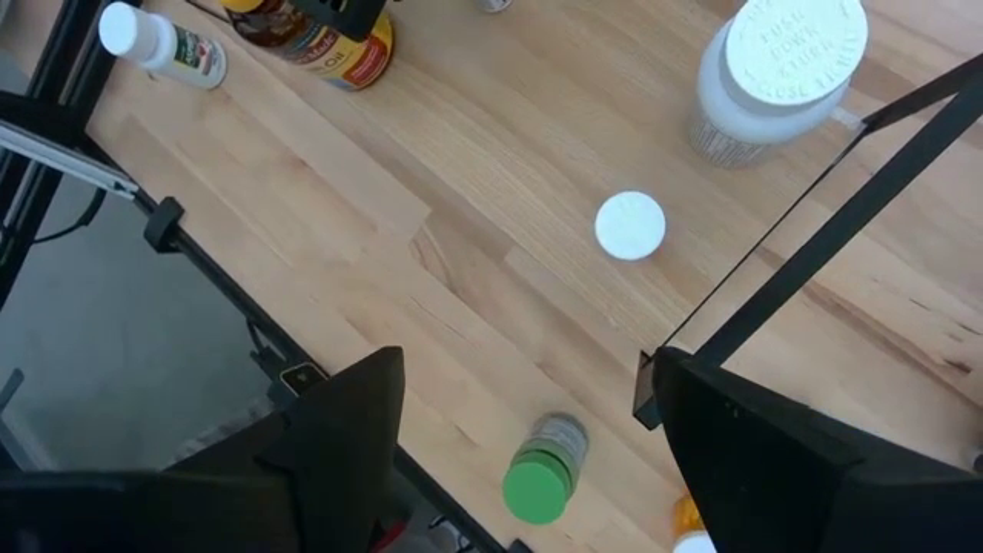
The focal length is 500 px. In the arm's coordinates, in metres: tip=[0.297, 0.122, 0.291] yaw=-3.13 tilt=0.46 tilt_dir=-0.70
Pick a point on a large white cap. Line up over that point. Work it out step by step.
Large white cap: pixel (796, 39)
Spot straight below the gripper: (633, 283)
Error right in the picture ≈ 0.072 m
Error up in the picture ≈ 0.110 m
Picture right, in the arm's axes = (cos(yaw), sin(yaw)) = (cos(-3.13), sin(-3.13)) = (-1.000, -0.012)
Picture up, in the arm's axes = (-sin(yaw), cos(yaw)) = (0.012, -1.000)
Move = error right · picture right + error up · picture up = 0.072 · (-1.000, -0.012) + 0.110 · (0.012, -1.000) = (-0.071, -0.111) m
Goal = tip + move = (0.297, 0.122) + (-0.071, -0.111) = (0.226, 0.011) m
Length of the move = √((-0.071)² + (-0.111)²) = 0.132 m
Lined up before moving (within 0.02 m)? 0.132 ≥ 0.02, so no
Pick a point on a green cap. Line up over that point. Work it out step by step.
Green cap: pixel (538, 484)
Spot straight below the gripper: (633, 283)
Error right in the picture ≈ -0.055 m
Error up in the picture ≈ -0.133 m
Picture right, in the arm's axes = (cos(yaw), sin(yaw)) = (cos(-3.13), sin(-3.13)) = (-1.000, -0.012)
Picture up, in the arm's axes = (-sin(yaw), cos(yaw)) = (0.012, -1.000)
Move = error right · picture right + error up · picture up = -0.055 · (-1.000, -0.012) + (-0.133) · (0.012, -1.000) = (0.053, 0.134) m
Goal = tip + move = (0.297, 0.122) + (0.053, 0.134) = (0.350, 0.256) m
Length of the move = √(0.053² + 0.134²) = 0.144 m
Lined up before moving (within 0.02 m)? 0.144 ≥ 0.02, so no
